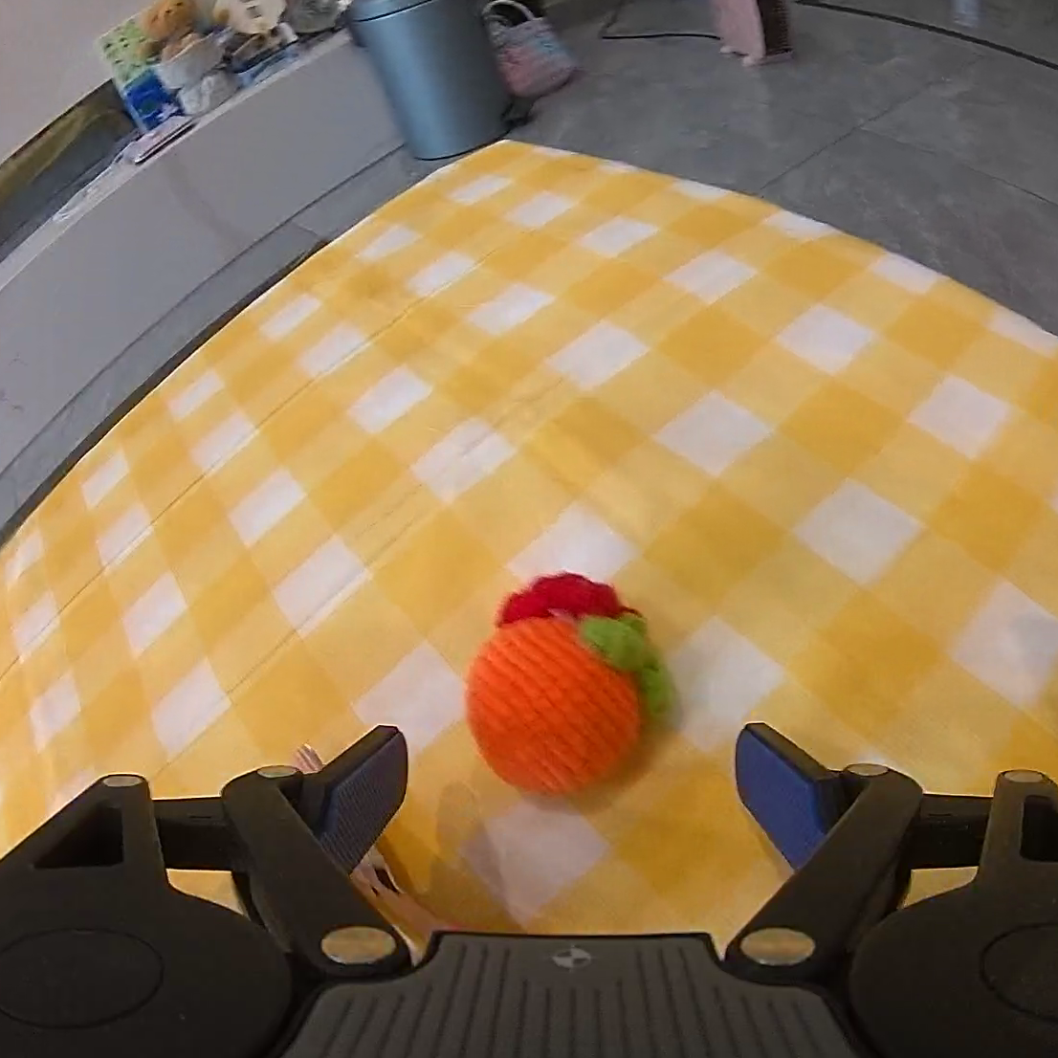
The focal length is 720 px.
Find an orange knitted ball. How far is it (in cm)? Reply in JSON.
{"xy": [554, 716], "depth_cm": 13.9}
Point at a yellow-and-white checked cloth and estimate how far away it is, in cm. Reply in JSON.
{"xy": [808, 453], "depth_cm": 20.0}
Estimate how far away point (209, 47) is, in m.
1.038
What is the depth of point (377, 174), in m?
1.318
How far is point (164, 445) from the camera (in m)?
0.282
